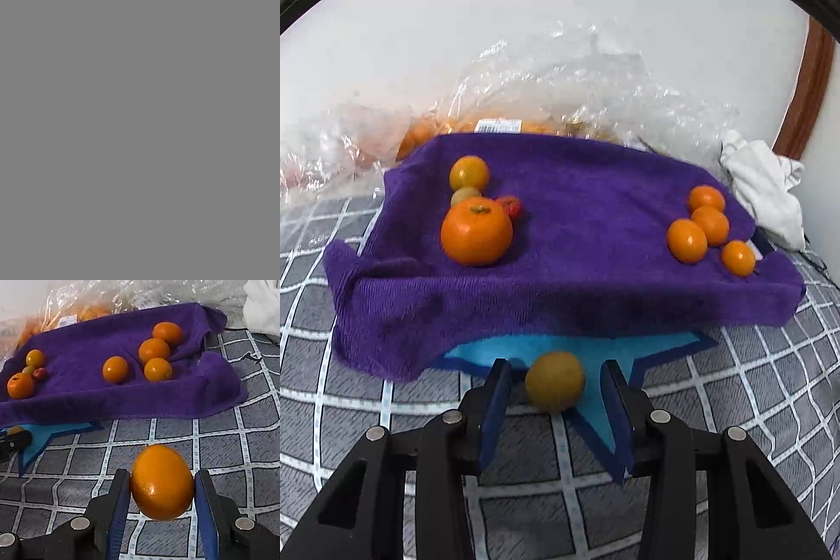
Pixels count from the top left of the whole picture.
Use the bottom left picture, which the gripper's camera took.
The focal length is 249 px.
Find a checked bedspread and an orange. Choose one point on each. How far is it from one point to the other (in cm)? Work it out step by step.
Checked bedspread: at (278, 445), depth ≈ 19.5 cm
Orange: at (162, 482), depth ≈ 10.5 cm
Offset across the image ≈ 9.9 cm
Depth offset = 19.5 − 10.5 = 9.0 cm
Distance = √(offset across the image² + depth offset²) = √(9.9² + 9.0²) = 13.4 cm
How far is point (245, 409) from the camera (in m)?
0.239
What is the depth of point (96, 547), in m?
0.069
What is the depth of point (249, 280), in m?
0.350
